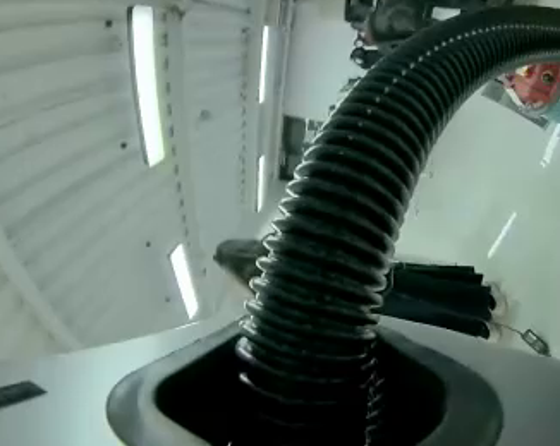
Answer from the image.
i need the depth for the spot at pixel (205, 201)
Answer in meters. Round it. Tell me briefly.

I'd estimate 3.9 metres.

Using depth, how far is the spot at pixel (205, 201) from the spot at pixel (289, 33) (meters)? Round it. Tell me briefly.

Looks like 3.8 metres.

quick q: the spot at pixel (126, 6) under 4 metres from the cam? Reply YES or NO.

YES.

